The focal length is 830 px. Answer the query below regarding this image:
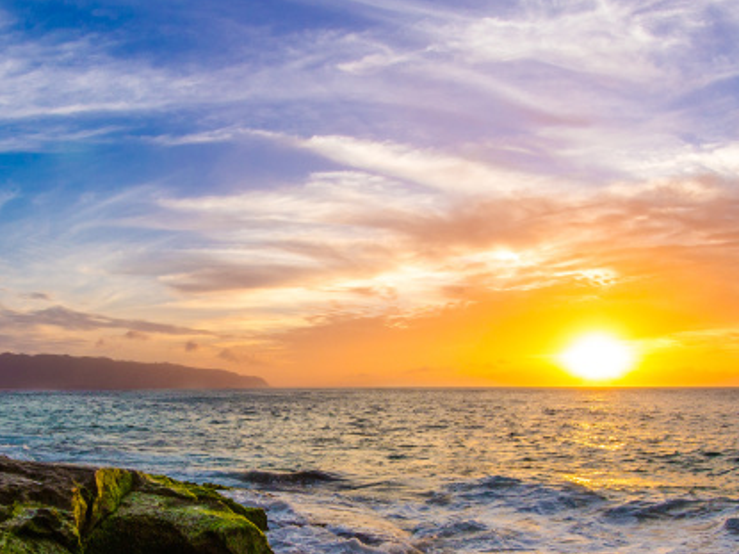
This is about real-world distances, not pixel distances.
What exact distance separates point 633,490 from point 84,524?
1555 cm

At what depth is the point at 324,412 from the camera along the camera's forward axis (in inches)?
2796

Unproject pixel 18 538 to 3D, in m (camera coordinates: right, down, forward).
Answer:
(-3.85, 2.88, 8.53)

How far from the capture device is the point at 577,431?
49.7 meters

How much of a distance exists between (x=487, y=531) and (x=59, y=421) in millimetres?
39452

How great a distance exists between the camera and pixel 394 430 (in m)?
46.9

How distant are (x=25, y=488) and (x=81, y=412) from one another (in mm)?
57047

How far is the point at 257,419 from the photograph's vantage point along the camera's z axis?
56.1 m

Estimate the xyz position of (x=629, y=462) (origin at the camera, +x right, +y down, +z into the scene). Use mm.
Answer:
(9416, 6918, 30351)

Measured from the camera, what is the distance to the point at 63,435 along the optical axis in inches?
1402

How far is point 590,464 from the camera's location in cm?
2937

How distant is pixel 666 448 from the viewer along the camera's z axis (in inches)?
1480

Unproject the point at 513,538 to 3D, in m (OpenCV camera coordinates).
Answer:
(2.65, 4.91, 15.06)

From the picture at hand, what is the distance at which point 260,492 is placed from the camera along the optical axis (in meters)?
19.1

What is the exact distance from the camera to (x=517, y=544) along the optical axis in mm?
14573
